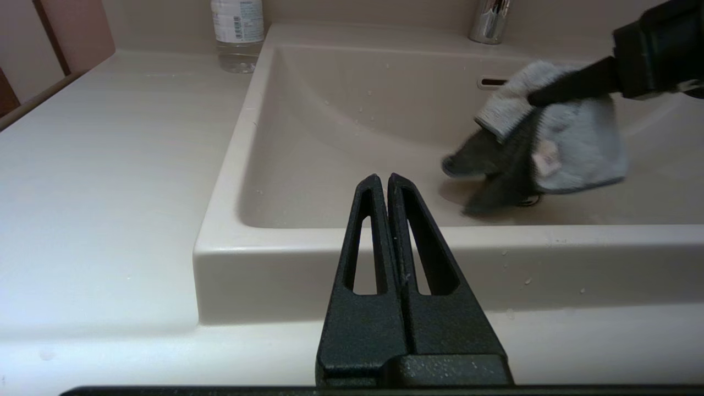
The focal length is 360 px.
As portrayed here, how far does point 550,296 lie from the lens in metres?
0.214

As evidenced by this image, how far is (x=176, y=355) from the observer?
0.611ft

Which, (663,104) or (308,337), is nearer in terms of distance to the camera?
(308,337)

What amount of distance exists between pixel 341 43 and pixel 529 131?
268 millimetres

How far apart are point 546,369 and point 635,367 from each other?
0.172 feet

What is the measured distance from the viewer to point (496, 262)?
0.192 metres

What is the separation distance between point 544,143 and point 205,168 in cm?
29.0

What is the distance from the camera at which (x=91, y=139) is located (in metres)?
0.345

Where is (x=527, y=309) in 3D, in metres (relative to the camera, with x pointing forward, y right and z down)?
(0.220, 0.109, 0.066)

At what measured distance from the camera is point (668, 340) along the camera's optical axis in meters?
0.211

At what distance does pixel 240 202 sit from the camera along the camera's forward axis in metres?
0.198

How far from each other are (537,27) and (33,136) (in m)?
0.668

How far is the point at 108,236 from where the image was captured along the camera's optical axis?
25.4 cm

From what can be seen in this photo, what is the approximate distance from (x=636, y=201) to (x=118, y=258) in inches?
20.70

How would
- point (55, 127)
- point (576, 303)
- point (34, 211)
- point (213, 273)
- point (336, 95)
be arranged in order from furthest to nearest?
point (336, 95)
point (55, 127)
point (34, 211)
point (576, 303)
point (213, 273)

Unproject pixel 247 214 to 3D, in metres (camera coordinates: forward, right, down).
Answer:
(0.202, -0.058, 0.007)

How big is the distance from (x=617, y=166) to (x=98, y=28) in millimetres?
655

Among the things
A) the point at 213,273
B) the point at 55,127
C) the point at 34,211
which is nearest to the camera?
the point at 213,273

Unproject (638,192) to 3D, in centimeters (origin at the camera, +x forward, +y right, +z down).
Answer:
(43.2, 35.0, -1.1)

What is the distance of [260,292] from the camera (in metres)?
0.188

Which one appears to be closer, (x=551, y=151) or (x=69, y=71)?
(x=551, y=151)

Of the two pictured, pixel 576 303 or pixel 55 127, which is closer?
pixel 576 303

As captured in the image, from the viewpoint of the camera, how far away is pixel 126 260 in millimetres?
239
